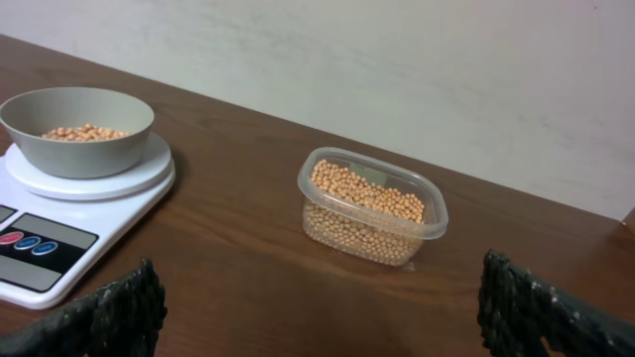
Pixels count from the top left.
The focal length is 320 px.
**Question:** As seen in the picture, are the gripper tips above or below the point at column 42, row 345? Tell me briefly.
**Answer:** In the picture, the gripper tips are above the point at column 42, row 345.

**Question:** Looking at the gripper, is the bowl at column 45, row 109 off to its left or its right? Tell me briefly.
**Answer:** Going by the photo, left.

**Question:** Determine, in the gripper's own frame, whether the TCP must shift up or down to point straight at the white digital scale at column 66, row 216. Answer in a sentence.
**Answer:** Move the gripper down.

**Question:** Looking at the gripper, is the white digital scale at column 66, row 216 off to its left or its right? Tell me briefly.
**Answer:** Going by the photo, left.

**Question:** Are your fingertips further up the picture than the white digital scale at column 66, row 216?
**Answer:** No.

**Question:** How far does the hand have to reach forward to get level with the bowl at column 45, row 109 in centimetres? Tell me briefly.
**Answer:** Looks like 24.0 centimetres.

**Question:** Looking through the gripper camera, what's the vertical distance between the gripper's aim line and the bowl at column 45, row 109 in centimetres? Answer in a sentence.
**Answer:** Jog 0.1 centimetres up.

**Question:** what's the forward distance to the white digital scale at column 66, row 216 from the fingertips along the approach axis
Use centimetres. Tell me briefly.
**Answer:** About 15.9 centimetres, forward only.

